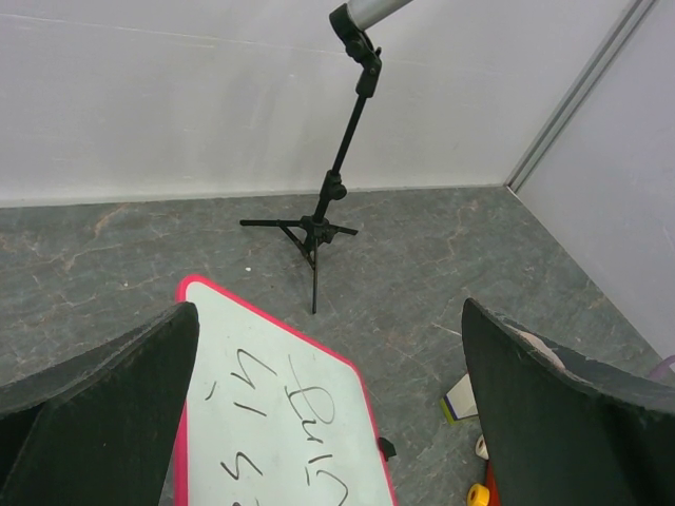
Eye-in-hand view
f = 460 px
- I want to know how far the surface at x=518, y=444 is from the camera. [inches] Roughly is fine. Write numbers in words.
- Four inches
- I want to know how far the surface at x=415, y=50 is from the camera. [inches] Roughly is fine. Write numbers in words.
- Twenty-seven inches
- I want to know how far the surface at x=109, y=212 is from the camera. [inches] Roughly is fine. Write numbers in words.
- Twenty-five inches
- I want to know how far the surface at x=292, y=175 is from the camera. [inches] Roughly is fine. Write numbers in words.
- Thirty-one inches
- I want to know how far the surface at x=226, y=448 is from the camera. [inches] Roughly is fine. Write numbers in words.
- Twelve inches
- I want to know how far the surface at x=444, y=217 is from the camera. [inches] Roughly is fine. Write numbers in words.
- Thirty-four inches
